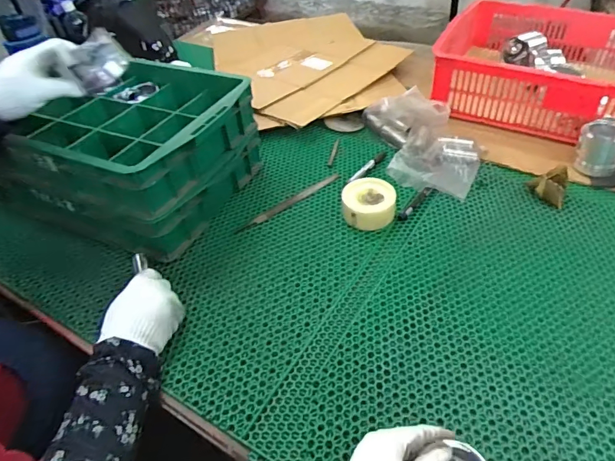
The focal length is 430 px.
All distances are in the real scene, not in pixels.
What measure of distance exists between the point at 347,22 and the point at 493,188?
81.6 cm

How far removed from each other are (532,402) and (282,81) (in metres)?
0.921

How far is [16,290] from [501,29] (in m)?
1.317

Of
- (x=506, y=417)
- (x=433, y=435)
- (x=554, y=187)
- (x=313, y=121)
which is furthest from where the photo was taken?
(x=313, y=121)

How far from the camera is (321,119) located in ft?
3.315

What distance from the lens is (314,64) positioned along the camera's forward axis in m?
1.165

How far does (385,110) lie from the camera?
934 mm

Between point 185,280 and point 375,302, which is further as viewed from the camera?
point 185,280

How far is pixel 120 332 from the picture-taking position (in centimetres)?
60.0

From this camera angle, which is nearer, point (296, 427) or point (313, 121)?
point (296, 427)

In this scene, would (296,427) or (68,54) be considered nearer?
(296,427)

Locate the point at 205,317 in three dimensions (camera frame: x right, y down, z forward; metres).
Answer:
(-0.151, 0.128, 0.665)

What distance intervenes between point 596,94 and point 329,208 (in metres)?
0.561

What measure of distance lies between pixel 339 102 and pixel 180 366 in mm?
727

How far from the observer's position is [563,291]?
2.078ft

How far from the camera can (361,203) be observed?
758 mm

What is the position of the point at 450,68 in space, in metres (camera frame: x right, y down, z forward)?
(0.317, -0.359, 0.907)

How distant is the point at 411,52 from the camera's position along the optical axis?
1.161 meters

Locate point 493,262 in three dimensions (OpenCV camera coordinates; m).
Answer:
(0.304, 0.051, 0.685)

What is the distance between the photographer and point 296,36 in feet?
4.223

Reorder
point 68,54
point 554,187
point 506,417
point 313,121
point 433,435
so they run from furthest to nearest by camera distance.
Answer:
point 313,121, point 554,187, point 68,54, point 506,417, point 433,435

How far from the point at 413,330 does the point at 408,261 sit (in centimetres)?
12.9

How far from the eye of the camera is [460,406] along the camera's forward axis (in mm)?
533
